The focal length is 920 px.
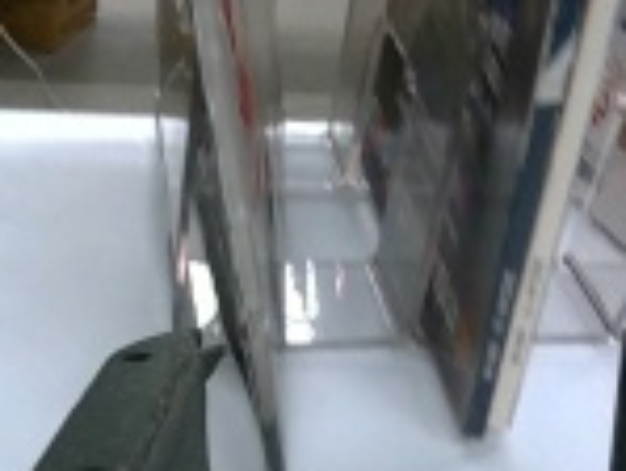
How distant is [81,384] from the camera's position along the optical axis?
28.2 centimetres

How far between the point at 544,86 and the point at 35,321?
0.599 ft

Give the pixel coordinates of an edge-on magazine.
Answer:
(228,187)

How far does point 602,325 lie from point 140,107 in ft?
5.015

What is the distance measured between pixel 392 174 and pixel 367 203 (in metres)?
0.052

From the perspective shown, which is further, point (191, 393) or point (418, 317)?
point (418, 317)

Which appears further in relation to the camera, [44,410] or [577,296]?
[577,296]

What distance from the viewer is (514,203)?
22.9 centimetres

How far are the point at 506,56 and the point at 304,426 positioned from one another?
12.5 cm

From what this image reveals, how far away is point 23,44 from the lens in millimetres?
1894

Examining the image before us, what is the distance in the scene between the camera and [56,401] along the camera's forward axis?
0.901 ft

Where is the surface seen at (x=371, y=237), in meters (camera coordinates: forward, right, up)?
(0.368, 0.024, -0.002)

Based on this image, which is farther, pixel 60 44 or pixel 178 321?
pixel 60 44

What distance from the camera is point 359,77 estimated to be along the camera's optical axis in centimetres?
39.3

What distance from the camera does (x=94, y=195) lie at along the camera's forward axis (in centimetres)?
36.8

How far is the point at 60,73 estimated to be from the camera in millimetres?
1831

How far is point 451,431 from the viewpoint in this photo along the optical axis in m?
0.287

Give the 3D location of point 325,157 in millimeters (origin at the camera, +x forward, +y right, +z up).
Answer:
(412, 6, 33)
